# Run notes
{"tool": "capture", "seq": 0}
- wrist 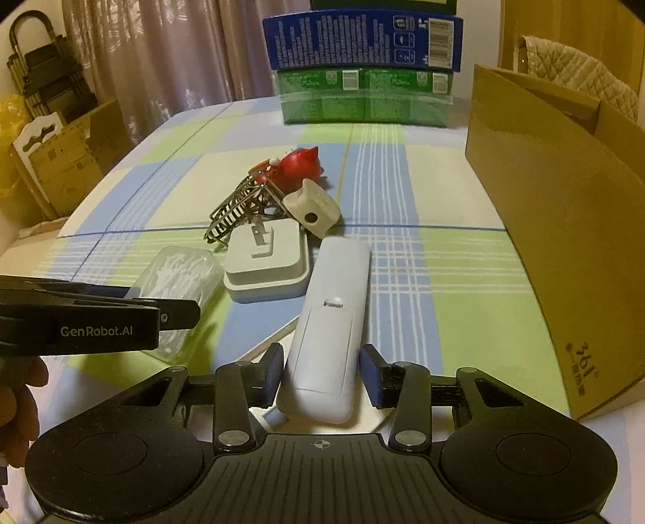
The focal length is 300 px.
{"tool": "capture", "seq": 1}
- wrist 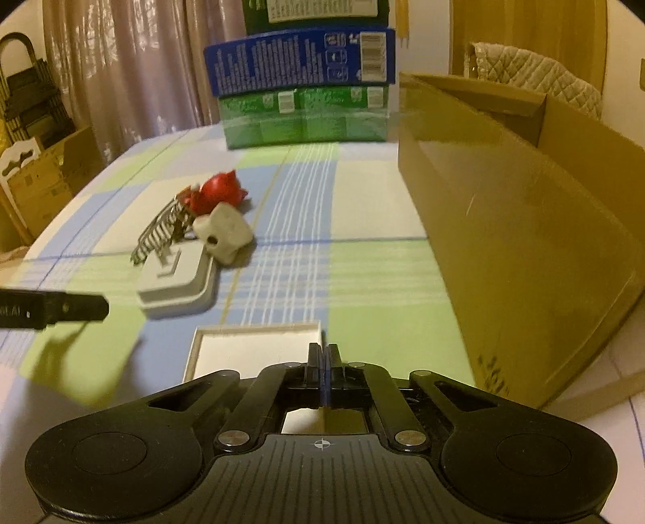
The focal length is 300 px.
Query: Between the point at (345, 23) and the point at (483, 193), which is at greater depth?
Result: The point at (345, 23)
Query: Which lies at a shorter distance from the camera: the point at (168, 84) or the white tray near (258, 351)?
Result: The white tray near (258, 351)
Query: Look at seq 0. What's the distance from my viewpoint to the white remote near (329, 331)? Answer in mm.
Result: Approx. 149 millimetres
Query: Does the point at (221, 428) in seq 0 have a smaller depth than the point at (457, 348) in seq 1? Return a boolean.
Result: True
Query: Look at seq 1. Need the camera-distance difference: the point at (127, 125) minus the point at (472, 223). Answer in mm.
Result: Approx. 1127 millimetres
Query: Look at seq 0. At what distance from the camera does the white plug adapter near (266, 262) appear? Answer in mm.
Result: Approx. 206 millimetres
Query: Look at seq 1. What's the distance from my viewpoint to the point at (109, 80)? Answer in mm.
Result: Approx. 1063 millimetres
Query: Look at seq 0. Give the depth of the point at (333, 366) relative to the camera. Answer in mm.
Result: Approx. 135 millimetres
